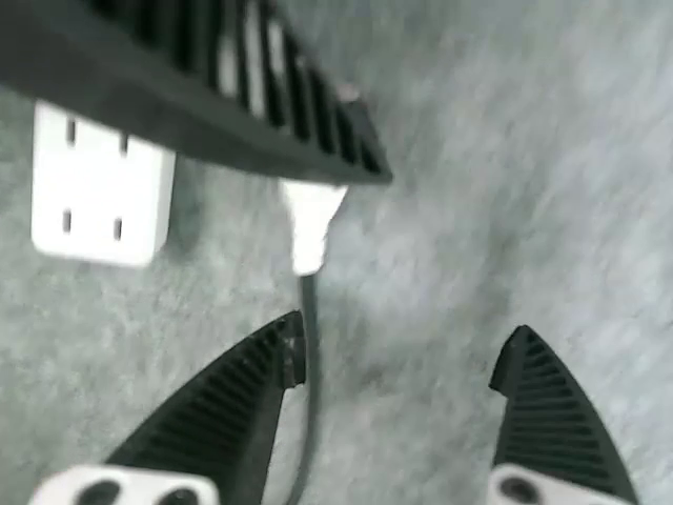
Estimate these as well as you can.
1. distance camera pixel (615,96)
(Unit: cm)
I'd estimate 15.9 centimetres.
2. what depth is pixel (387,113) at
(Unit: cm)
That's 15.0 centimetres.
3. what depth is the outlet block seen at (100,184) at
(Unit: cm)
The depth is 12.5 centimetres.
4. depth of pixel (75,206)
(Unit: cm)
The camera is 12.5 centimetres from pixel (75,206).
5. Seen from the camera, which is farther off, pixel (577,440) or pixel (322,488)?
Pixel (322,488), by depth.
6. Check which of pixel (358,460) and pixel (211,369) is farther from the camera.
I think pixel (358,460).
7. Please compute the straight-line distance between pixel (615,96) and the outlet block seen at (100,184). (Unit: cm)
My estimate is 16.2 centimetres.
